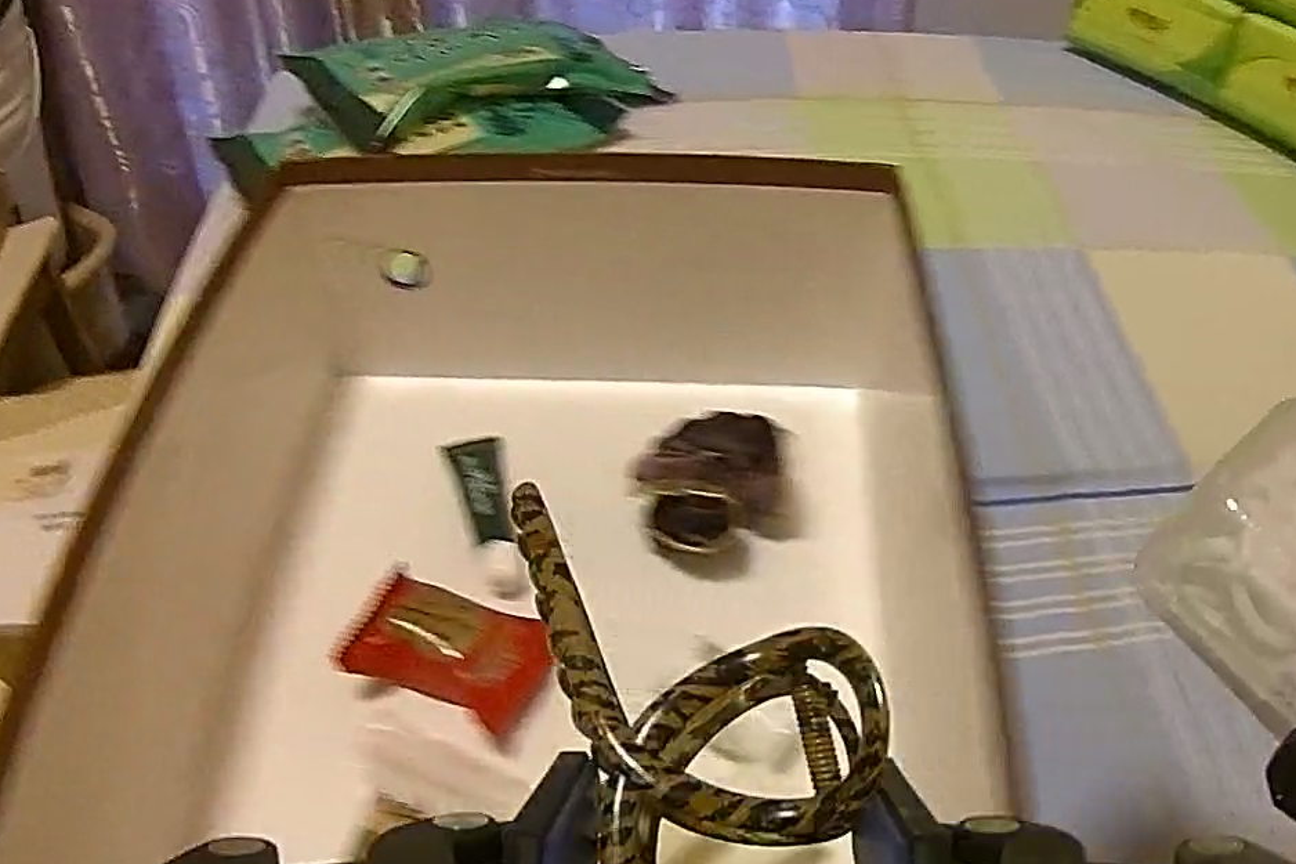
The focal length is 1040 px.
<question>If the screen darkens row by row starting at the bottom, which of the green tube or the red packet seen at x=448, y=649 goes dark first?</question>
<answer>the red packet</answer>
<question>Would moving the green tube leftward in the camera view bring it horizontally closer to the dark hair accessory?</question>
<answer>no</answer>
<question>If arms enter from the left and right edges of the photo and the nearer arm always does the grasp, should the right arm take the red packet seen at x=448, y=649?</question>
<answer>no</answer>
<question>Keeping the red packet seen at x=448, y=649 visible while masking the dark hair accessory, from which side of the image should a card slide in: left or right?</question>
<answer>right</answer>
<question>Sorting the green tube and the red packet seen at x=448, y=649 by pixel row counted from the top, largest first, which ends up first in the list: the red packet seen at x=448, y=649 or the green tube?</question>
<answer>the red packet</answer>
